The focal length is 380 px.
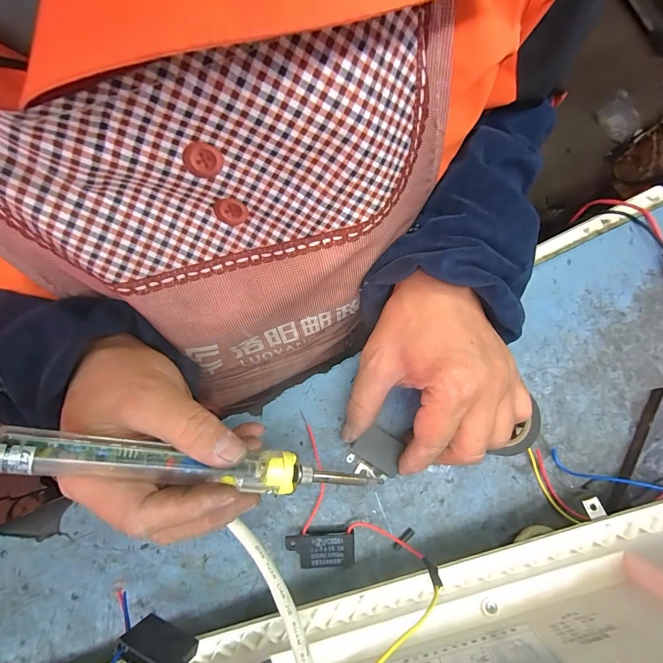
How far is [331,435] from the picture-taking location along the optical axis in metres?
0.28

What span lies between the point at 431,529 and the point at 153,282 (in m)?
0.25

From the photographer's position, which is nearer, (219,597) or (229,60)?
(229,60)

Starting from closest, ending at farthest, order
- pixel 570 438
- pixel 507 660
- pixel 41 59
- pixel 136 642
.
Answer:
1. pixel 41 59
2. pixel 507 660
3. pixel 136 642
4. pixel 570 438

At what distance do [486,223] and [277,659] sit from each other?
0.961 feet

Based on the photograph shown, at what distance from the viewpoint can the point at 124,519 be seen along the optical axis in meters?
0.18

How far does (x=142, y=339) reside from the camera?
0.26 metres

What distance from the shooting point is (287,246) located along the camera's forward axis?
22.1 centimetres

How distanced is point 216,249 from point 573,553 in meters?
0.28

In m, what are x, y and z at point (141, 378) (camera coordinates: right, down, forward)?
(-0.104, 0.027, 0.208)

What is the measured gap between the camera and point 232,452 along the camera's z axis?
7.85 inches

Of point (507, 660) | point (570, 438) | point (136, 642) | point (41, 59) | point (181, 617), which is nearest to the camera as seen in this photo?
point (41, 59)

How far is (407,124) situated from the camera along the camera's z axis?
19.4cm

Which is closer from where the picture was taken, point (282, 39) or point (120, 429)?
point (282, 39)

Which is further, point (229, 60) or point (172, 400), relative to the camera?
point (172, 400)

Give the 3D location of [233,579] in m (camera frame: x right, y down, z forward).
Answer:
(-0.069, 0.174, 0.250)

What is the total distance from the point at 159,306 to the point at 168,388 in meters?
0.05

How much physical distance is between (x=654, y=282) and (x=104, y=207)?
411 mm

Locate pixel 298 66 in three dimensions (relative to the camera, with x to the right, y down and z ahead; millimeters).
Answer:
(-12, -101, 156)

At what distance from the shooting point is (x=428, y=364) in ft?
0.73

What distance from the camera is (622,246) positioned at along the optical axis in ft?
1.09

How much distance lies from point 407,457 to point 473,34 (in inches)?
8.88

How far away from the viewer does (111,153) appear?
16.9 centimetres
